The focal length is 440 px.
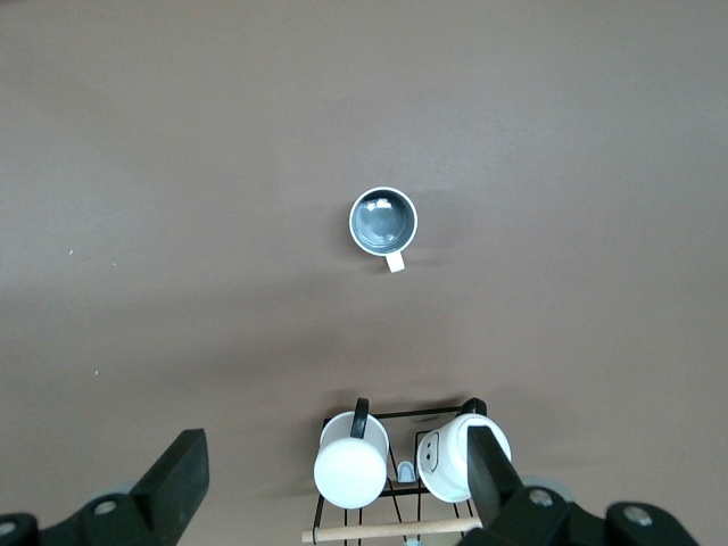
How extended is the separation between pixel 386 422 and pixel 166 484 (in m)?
0.575

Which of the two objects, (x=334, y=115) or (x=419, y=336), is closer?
(x=334, y=115)

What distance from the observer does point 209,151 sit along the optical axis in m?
0.614

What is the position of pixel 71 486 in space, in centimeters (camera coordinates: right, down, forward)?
(-46.7, 33.4, 68.8)

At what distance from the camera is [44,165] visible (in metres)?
0.621

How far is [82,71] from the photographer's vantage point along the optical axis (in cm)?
60.2

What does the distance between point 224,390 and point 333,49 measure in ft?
1.686

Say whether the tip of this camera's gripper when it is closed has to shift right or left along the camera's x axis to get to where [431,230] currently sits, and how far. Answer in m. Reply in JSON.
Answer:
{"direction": "right", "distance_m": 0.102}

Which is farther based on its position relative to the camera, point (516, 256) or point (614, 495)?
point (614, 495)

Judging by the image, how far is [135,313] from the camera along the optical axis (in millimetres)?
649

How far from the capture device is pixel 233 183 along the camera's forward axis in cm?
62.0

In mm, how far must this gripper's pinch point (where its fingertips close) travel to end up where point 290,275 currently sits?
487

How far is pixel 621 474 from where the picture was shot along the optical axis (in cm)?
67.0

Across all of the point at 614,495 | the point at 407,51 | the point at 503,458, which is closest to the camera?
the point at 503,458

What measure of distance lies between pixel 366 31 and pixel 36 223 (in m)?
0.543

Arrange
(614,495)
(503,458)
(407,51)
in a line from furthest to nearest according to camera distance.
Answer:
(614,495), (407,51), (503,458)

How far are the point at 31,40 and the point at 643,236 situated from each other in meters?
0.890

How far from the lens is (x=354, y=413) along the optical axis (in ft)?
1.828

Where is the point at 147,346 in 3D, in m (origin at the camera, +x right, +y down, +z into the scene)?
(-0.329, 0.107, 0.655)

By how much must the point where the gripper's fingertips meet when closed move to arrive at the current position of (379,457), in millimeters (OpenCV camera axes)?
(26, 159, 361)

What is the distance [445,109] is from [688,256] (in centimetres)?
40.5

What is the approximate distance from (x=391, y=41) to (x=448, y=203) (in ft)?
0.754

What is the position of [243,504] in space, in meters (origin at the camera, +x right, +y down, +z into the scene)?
(-0.194, 0.362, 0.688)

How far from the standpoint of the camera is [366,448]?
1.709 feet

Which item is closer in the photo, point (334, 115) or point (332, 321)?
point (334, 115)

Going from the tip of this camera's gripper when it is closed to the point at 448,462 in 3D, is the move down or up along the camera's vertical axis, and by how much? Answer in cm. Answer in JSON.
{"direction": "down", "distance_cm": 16.4}

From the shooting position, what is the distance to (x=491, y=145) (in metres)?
0.606
